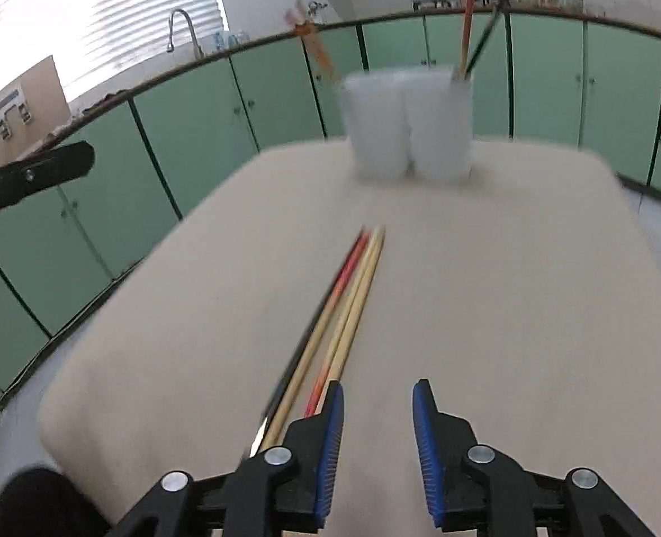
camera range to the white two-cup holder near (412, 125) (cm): 35.1
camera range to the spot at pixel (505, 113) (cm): 144.7
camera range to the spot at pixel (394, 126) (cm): 36.0
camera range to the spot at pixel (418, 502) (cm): 13.5
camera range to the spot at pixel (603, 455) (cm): 11.7
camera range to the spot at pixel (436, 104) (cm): 31.6
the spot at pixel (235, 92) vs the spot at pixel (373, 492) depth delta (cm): 130.6
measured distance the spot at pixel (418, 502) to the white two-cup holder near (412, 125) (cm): 35.1
